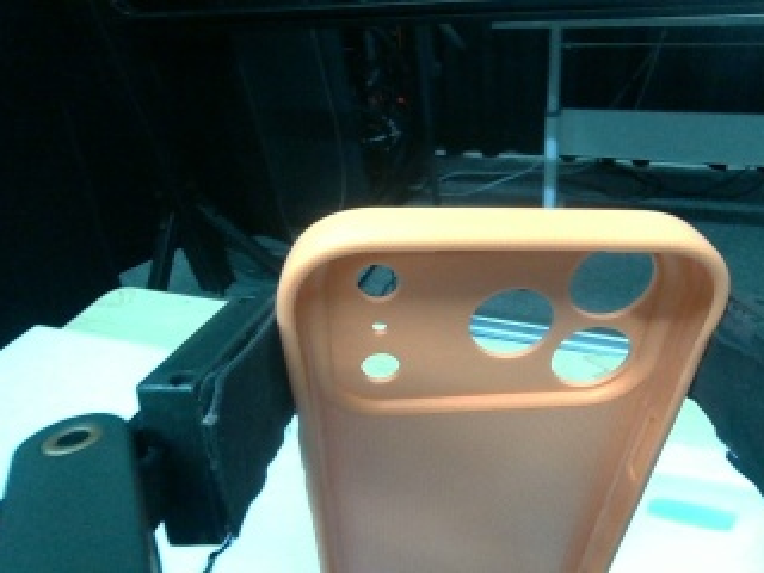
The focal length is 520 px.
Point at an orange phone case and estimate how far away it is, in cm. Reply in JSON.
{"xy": [476, 459], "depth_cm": 10.3}
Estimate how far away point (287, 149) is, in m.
1.43
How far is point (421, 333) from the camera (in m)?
0.09
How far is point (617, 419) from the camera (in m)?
0.10
